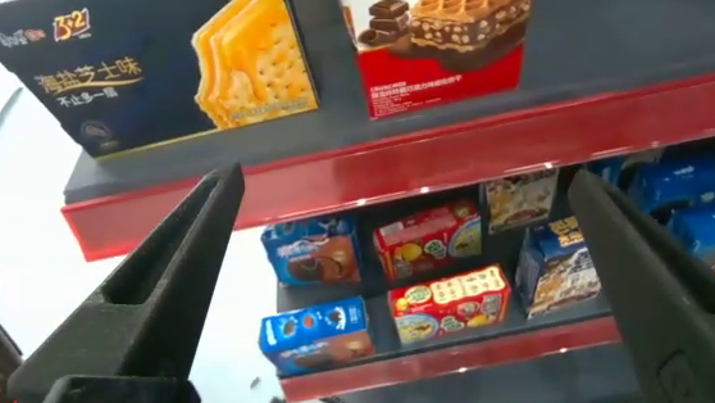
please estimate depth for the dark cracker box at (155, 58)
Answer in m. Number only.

0.232

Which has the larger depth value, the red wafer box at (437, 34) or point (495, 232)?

point (495, 232)

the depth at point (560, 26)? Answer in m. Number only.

0.287

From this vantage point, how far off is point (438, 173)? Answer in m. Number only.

0.257

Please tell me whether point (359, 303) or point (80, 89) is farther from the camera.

point (359, 303)

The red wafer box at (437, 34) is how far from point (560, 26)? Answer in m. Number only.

0.125

